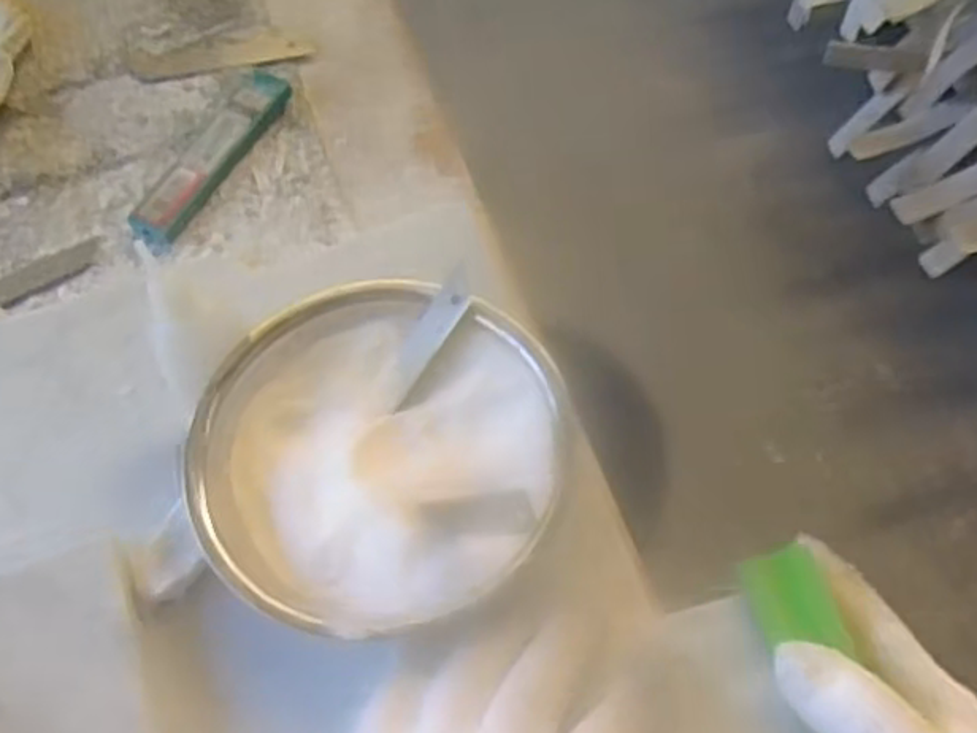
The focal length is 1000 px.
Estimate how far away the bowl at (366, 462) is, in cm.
41.0
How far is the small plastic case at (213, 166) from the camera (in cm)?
52.1
